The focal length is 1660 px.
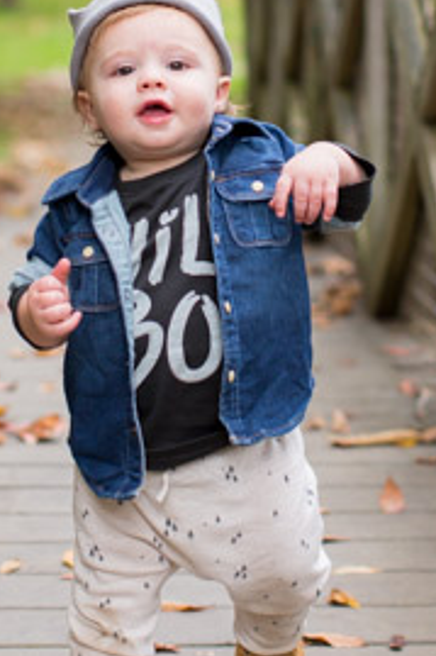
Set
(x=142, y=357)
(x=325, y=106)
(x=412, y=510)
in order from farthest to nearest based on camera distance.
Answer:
(x=325, y=106) → (x=412, y=510) → (x=142, y=357)

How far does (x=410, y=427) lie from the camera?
4614mm

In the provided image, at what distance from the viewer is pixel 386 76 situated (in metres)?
6.18

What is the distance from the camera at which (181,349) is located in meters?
2.59

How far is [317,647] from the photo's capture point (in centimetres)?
320

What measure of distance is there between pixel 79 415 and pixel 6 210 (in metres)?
6.27

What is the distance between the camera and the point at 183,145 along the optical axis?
2.61 metres

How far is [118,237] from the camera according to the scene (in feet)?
8.49

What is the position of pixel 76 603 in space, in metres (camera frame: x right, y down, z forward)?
(-0.23, 0.44, 2.71)

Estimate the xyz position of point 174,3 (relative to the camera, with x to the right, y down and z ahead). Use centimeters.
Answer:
(-7, -51, 258)

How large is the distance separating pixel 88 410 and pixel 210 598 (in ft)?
3.11

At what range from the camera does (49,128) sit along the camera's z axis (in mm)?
13373

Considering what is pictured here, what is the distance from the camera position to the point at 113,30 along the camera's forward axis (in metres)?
2.57

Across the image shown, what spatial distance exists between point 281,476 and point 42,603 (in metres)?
0.92

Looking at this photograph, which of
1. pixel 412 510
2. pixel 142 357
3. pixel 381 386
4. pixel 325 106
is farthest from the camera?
pixel 325 106

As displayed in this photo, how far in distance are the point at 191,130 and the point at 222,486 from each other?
56 cm

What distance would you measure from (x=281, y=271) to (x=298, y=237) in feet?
0.22

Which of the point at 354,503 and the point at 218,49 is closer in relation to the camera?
the point at 218,49

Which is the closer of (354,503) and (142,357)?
(142,357)

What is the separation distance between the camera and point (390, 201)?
568 cm

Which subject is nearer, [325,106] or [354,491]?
[354,491]

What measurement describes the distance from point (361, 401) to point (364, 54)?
2.16 m

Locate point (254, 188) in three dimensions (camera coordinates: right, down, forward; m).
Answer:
(0.06, -0.22, 2.59)
